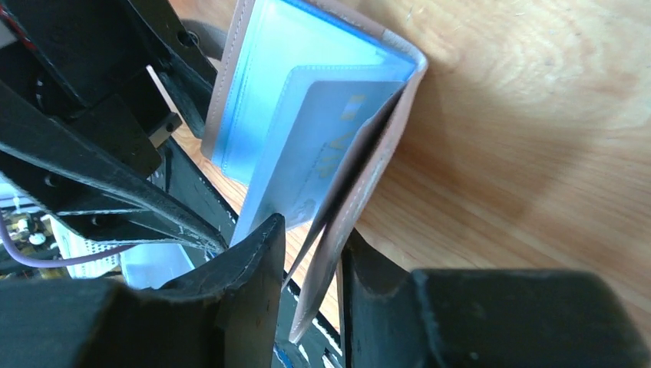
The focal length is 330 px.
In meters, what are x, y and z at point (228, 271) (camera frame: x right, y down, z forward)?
(-0.024, 0.023, 0.084)

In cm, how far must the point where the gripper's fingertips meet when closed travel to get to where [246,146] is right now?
5.0

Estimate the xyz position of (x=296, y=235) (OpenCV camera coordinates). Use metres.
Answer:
(-0.017, 0.036, 0.221)

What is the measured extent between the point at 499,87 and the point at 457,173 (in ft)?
0.113

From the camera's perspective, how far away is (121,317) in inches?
1.54

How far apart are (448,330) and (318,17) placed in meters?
0.117

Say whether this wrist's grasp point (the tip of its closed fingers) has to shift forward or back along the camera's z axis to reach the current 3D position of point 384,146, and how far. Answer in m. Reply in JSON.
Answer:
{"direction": "back", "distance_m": 0.040}

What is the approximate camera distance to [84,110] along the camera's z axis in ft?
0.512

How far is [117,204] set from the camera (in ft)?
0.486

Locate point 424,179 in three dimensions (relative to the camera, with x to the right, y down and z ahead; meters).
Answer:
(0.044, -0.001, 0.141)

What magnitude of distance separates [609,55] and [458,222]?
7.1cm

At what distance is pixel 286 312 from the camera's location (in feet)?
0.816

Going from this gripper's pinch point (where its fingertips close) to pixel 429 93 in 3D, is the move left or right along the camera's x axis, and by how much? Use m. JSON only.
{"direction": "right", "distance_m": 0.050}

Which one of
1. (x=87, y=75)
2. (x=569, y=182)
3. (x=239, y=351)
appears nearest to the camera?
(x=239, y=351)

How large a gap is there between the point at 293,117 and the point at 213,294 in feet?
0.195

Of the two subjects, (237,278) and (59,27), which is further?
(59,27)

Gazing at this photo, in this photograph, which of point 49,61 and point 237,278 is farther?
point 49,61

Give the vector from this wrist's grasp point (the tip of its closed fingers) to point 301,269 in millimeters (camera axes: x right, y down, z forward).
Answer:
(-8, 41, 74)

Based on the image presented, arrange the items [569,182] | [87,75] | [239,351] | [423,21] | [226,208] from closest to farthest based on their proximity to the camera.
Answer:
[239,351] → [569,182] → [423,21] → [87,75] → [226,208]

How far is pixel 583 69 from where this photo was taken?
9.5 centimetres

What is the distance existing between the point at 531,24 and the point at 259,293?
0.393 ft

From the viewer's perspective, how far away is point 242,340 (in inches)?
3.17

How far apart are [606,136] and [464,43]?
2.15 inches

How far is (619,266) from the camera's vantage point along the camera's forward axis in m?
0.095

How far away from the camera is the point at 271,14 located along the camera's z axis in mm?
127

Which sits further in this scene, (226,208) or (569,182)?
(226,208)

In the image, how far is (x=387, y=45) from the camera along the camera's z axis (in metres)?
0.127
